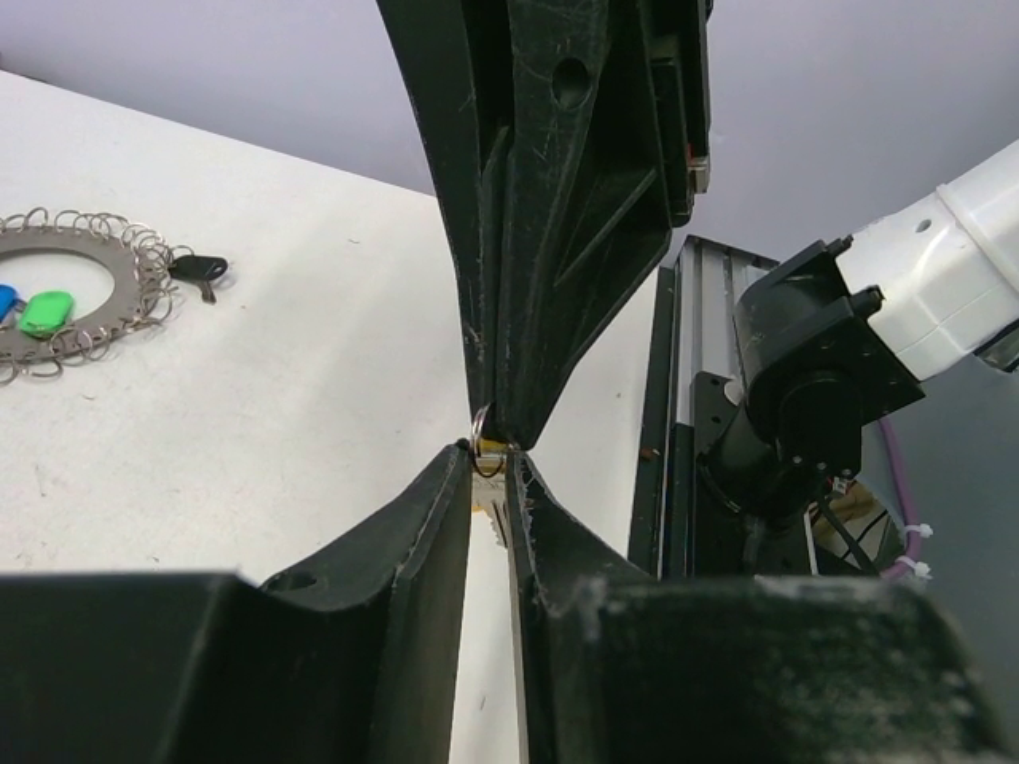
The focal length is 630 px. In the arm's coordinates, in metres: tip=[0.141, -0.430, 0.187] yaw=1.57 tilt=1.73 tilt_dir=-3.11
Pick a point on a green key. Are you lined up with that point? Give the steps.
Green key: at (48, 311)
Where the gripper would land if it went straight down: (485, 461)
Offset right in the image ≈ -0.251 m
Offset up in the image ≈ 0.210 m
Image right, in the arm's axes = (cos(yaw), sin(yaw)) = (cos(1.57), sin(1.57)) = (0.001, 1.000)
Image up, in the arm's axes = (-sin(yaw), cos(yaw)) = (-1.000, 0.001)
Move = offset right × image right + offset up × image up = -0.251 × (0.001, 1.000) + 0.210 × (-1.000, 0.001) = (-0.210, -0.251) m
Target = tip + move = (0.141, -0.430) + (-0.210, -0.251) = (-0.069, -0.681) m
Length of the move = √((-0.210)² + (-0.251)²) = 0.327 m
Lined up (within 0.02 m)? 0.327 ≥ 0.02, so no
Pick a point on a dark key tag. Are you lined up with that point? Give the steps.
Dark key tag: at (196, 269)
Where the gripper would land if it went straight down: (485, 461)
Offset right in the image ≈ -0.187 m
Offset up in the image ≈ 0.273 m
Image right, in the arm's axes = (cos(yaw), sin(yaw)) = (cos(1.57), sin(1.57)) = (0.001, 1.000)
Image up, in the arm's axes = (-sin(yaw), cos(yaw)) = (-1.000, 0.001)
Move = offset right × image right + offset up × image up = -0.187 × (0.001, 1.000) + 0.273 × (-1.000, 0.001) = (-0.273, -0.187) m
Target = tip + move = (0.141, -0.430) + (-0.273, -0.187) = (-0.132, -0.617) m
Length of the move = √((-0.273)² + (-0.187)²) = 0.331 m
Lined up (within 0.02 m)? 0.331 ≥ 0.02, so no
